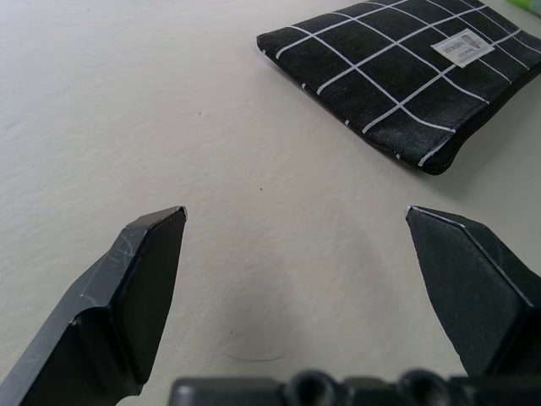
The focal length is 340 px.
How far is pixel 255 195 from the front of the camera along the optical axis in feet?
0.474

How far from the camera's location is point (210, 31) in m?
0.195

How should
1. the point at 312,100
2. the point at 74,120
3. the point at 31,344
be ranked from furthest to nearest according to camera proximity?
the point at 312,100
the point at 74,120
the point at 31,344

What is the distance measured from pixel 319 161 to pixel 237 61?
7.6 centimetres

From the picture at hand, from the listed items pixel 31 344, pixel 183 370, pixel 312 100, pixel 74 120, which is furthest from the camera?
pixel 312 100

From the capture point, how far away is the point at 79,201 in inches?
4.95

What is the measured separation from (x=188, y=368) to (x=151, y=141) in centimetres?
9.5

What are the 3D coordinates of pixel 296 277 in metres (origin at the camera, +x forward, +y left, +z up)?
(0.127, -0.010, -0.028)

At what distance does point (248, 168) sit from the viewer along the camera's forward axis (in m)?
0.151

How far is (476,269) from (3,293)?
13.3 centimetres

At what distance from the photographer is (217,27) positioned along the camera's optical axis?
7.80 inches

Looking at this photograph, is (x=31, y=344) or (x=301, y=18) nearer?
(x=31, y=344)

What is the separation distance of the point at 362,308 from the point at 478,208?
83 millimetres

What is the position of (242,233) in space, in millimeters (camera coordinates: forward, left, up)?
(134, 11, -12)

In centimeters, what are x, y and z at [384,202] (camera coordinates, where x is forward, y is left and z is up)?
(15.4, -5.2, 0.1)

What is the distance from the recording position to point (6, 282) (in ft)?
0.347

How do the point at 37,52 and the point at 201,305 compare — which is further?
the point at 37,52

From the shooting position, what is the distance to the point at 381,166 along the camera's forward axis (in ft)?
0.542

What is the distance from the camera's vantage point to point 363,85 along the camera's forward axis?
18.3cm

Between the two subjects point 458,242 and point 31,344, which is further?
point 458,242

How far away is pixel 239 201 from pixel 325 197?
38 mm

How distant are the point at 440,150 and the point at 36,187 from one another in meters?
0.176

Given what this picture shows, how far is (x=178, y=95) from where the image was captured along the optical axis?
0.545 ft
